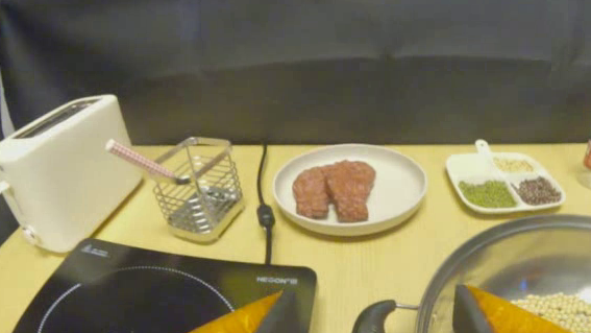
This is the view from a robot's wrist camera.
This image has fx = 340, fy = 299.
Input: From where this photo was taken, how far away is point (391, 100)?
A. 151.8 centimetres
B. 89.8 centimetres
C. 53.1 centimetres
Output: C. 53.1 centimetres
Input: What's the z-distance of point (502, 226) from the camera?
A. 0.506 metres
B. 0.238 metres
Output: B. 0.238 metres
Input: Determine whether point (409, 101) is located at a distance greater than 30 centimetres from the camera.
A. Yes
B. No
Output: A. Yes
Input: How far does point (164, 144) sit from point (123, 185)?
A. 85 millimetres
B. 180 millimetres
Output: B. 180 millimetres
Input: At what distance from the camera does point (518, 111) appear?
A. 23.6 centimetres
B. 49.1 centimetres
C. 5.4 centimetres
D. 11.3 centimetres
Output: B. 49.1 centimetres
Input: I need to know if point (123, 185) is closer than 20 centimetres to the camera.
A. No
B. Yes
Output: A. No
